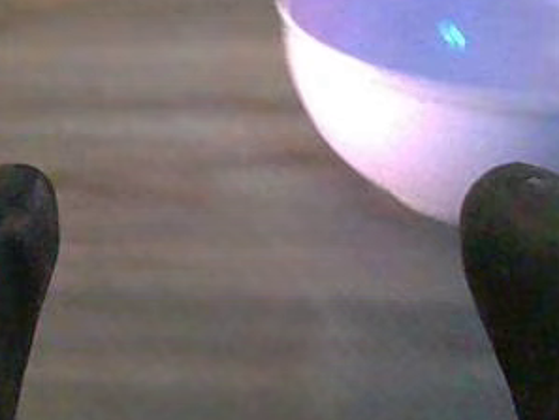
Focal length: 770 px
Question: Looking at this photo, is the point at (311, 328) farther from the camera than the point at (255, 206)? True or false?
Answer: false

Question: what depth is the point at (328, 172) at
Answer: The point at (328, 172) appears at a camera distance of 28.0 cm.

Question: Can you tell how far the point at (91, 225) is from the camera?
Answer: The z-distance from the camera to the point at (91, 225) is 24.7 cm.

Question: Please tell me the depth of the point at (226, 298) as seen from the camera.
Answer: From the lens, the point at (226, 298) is about 22.2 cm away.

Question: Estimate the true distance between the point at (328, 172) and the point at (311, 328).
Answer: Measured in 3D, the distance from the point at (328, 172) to the point at (311, 328) is 8.1 cm.

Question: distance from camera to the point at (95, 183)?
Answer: The camera sees the point at (95, 183) at a depth of 26.7 cm.

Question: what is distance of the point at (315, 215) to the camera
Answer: The scene depth at the point at (315, 215) is 25.7 cm.

